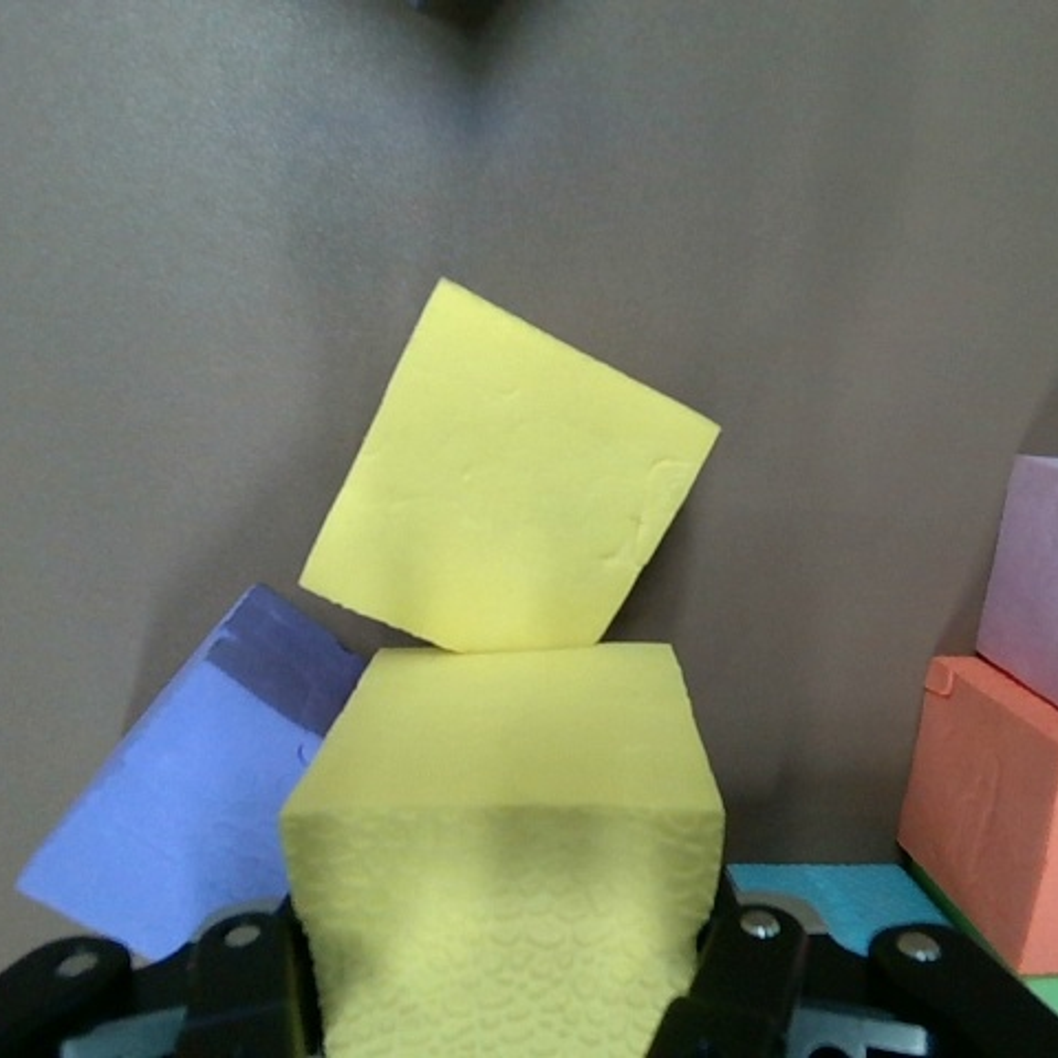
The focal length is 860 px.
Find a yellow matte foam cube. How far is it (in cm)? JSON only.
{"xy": [501, 825], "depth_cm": 11.3}
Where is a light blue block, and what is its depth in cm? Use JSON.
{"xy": [860, 898], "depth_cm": 24.7}
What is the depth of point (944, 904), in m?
0.243
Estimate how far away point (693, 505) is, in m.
0.226
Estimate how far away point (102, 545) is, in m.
0.205
